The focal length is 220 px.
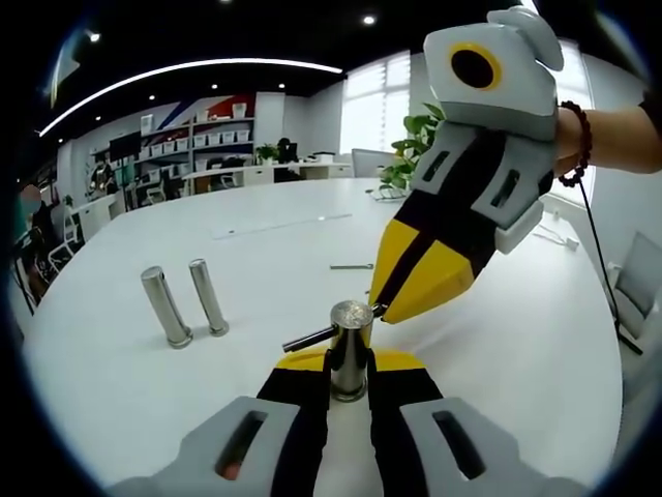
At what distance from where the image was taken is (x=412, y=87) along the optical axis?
7.434ft

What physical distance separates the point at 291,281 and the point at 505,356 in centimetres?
22.2

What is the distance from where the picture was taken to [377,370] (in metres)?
0.08

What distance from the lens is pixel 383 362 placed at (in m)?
0.09

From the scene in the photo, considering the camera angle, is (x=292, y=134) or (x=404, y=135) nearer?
(x=404, y=135)

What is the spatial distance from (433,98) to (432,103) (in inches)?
2.43

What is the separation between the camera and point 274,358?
0.14 meters

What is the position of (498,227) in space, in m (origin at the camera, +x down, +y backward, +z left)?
(-0.011, -0.079, -0.068)

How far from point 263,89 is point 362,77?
2.56 metres

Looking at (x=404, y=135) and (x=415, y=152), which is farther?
(x=404, y=135)

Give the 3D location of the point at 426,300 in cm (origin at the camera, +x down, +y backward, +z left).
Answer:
(2.2, -9.2, -3.7)

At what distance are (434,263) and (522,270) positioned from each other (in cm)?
30.5

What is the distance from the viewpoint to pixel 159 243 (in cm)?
29.9

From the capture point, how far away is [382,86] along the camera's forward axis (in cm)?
284.9

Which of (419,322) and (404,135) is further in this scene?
(404,135)

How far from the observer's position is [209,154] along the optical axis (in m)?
3.85

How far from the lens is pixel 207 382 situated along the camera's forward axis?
4.17 inches

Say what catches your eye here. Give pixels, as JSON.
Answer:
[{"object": "cotter pin", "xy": [308, 338]}]
